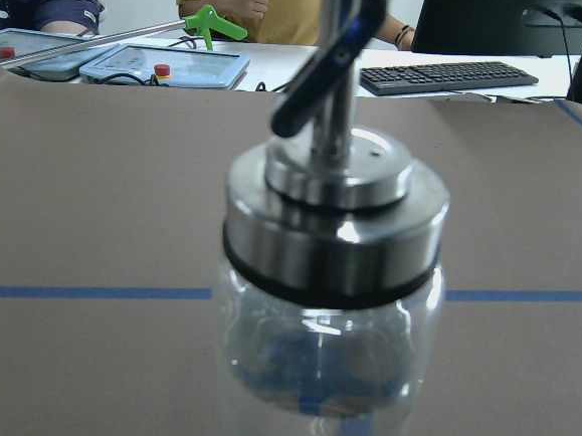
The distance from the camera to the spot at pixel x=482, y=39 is 0.74m.
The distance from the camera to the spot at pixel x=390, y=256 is 0.09m.
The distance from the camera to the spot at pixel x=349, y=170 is 0.09m.
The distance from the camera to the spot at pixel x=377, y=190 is 0.09m.
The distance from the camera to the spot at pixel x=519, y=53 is 0.78m.
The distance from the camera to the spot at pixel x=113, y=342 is 0.27m.
